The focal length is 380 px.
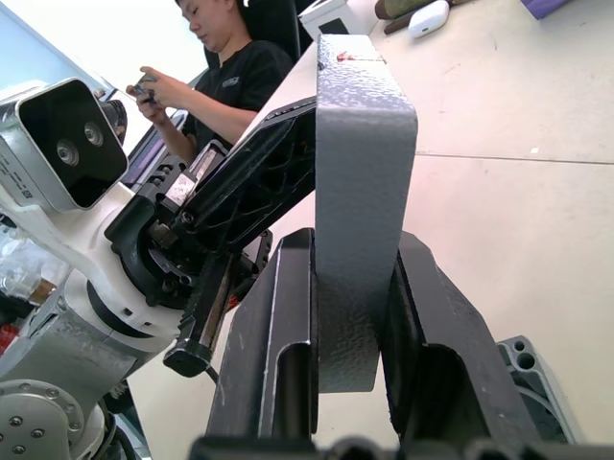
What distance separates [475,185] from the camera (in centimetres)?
31.1

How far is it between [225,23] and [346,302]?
113.5cm

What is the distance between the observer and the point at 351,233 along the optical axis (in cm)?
6.9

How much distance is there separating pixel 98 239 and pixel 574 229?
26.9 cm

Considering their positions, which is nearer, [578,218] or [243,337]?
[243,337]

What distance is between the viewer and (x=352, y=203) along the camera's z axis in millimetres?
67

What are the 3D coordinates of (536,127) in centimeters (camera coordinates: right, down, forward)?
(19.1, -8.1, 30.5)

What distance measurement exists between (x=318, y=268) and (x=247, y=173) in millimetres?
57

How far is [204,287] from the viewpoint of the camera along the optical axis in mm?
128

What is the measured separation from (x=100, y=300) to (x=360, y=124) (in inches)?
5.67

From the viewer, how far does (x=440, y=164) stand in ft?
1.162

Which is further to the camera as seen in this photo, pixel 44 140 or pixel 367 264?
pixel 44 140

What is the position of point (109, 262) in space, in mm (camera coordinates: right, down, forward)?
(-75, 14, 143)

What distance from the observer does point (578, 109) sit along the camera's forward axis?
0.943ft

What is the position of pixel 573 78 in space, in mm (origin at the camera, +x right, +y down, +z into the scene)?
(225, -124, 309)

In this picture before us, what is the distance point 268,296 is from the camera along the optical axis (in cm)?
6.9

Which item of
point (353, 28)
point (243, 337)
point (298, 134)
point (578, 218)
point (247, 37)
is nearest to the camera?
point (243, 337)

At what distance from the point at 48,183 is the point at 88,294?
5.9cm

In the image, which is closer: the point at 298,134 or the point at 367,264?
the point at 367,264

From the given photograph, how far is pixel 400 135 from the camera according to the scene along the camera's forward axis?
0.063 meters

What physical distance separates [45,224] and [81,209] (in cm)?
1.3

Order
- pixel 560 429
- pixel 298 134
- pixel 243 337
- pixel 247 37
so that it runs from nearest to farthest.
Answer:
pixel 243 337
pixel 298 134
pixel 560 429
pixel 247 37

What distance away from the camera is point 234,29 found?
41.43 inches
